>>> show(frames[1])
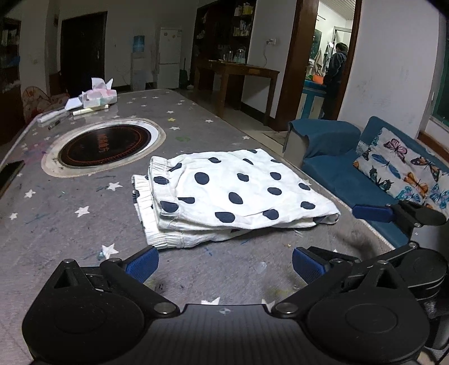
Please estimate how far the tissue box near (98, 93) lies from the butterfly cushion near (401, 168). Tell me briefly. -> It comes to 169.8 cm.
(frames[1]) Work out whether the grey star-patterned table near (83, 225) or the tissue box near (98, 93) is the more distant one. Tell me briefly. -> The tissue box is more distant.
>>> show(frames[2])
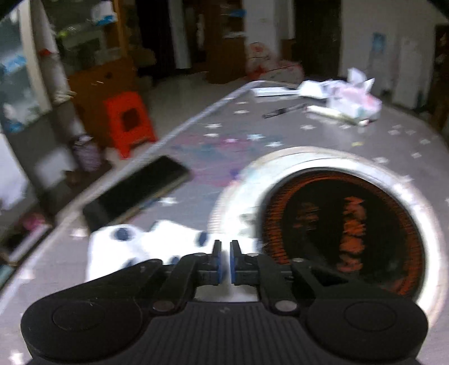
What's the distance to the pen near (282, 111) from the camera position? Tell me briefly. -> The pen near (282, 111) sits about 41.9 cm away.
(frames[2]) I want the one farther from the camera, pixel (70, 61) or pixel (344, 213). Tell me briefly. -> Pixel (70, 61) is the more distant one.
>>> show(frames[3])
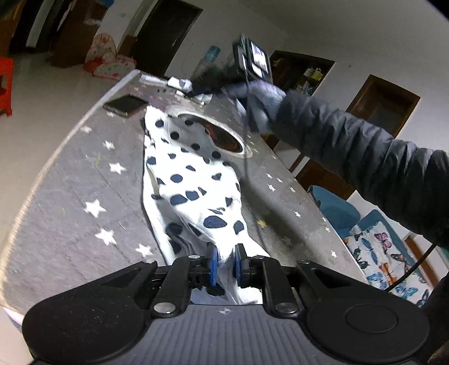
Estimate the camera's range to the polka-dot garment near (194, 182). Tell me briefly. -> The camera is 32.6 cm from the polka-dot garment near (194, 182).
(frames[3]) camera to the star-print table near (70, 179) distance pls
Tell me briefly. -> It's 20.8 cm away.
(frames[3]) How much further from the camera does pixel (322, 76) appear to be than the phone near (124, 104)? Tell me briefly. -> 229.6 cm.
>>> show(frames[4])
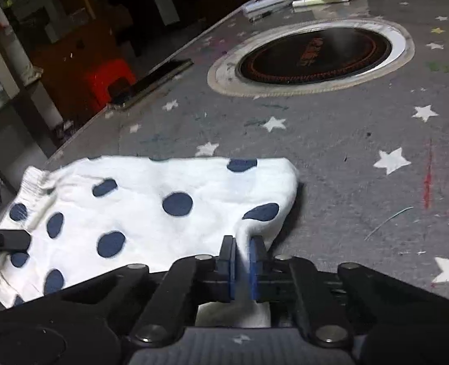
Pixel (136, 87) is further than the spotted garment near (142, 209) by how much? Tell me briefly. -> Around 31.4 cm, I think.
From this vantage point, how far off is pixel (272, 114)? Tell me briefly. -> 30.1 cm, roughly.
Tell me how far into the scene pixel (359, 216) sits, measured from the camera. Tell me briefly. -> Approximately 17.8 cm.
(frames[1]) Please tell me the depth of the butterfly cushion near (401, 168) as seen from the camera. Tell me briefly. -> Its depth is about 101.7 cm.
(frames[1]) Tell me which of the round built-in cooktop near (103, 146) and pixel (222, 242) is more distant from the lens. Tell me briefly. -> The round built-in cooktop near (103, 146), by depth.
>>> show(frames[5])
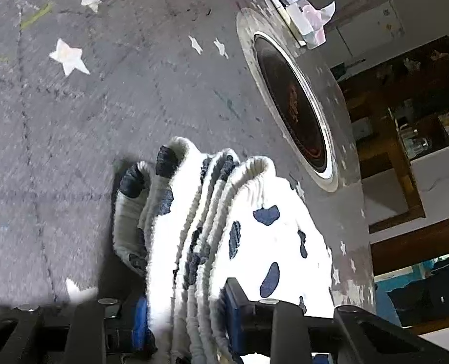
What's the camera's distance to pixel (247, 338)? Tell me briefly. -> I'd say 10.3 cm.
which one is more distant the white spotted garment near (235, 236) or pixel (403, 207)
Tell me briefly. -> Looks like pixel (403, 207).
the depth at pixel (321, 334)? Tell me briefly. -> The depth is 9.2 cm.
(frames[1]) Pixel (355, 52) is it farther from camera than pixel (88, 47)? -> no
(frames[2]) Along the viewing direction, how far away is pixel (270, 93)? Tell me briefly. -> Somewhere near 50.5 cm.
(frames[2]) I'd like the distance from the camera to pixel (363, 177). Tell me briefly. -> Estimated at 25.8 cm.
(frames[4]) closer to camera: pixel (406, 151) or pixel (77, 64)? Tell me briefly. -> I'd say pixel (406, 151).
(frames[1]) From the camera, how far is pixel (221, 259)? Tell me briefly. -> I'd say 22.2 cm.
